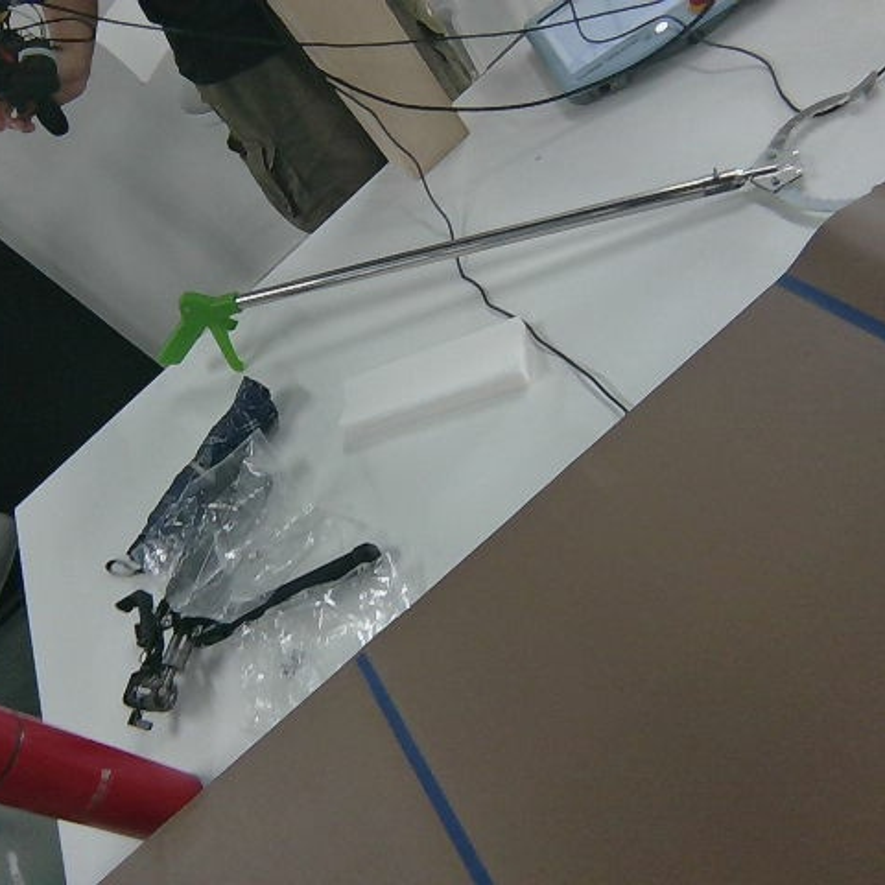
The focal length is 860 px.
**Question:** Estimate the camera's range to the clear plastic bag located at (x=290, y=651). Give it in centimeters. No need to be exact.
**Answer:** about 66 cm

